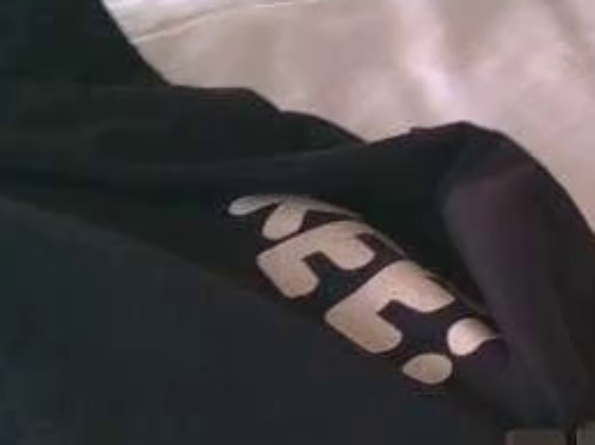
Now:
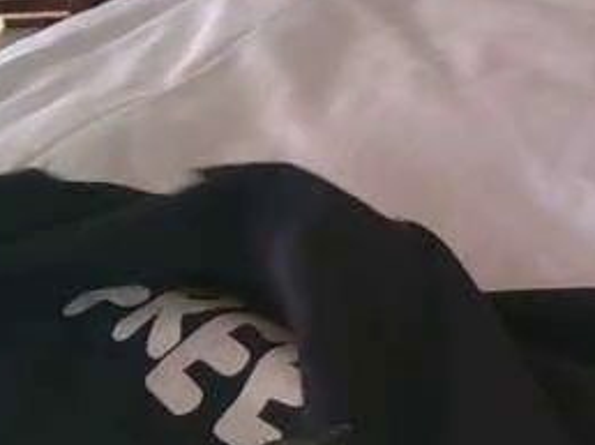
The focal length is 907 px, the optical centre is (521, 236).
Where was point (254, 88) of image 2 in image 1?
[404, 25]
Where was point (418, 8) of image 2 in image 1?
out of view
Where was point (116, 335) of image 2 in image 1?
[230, 219]
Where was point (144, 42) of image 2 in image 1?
out of view
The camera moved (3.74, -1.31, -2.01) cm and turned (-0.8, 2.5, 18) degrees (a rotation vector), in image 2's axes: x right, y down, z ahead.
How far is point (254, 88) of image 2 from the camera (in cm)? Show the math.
Match in image 1: (404, 25)
Lens distortion: small
Corrected for the turn = (404, 25) rotated by (0.8, -2.5, -18) degrees = (301, 63)
Shift in x = 301 − 254 = 47 px
Pixels from centre = 301 − 521 = -220 px
Depth = (focal length × move right − pixels from centre × move ahead) ÷ shift = (907 × 3.74 − (-220) × (-2.01)) ÷ 47 = (3392.18 − 442.2) ÷ 47 = 2949.98 ÷ 47 = 62.8 cm
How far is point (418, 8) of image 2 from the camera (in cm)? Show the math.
Match in image 1: out of view, so can't triangulate
Depth ≈ 79.4 cm
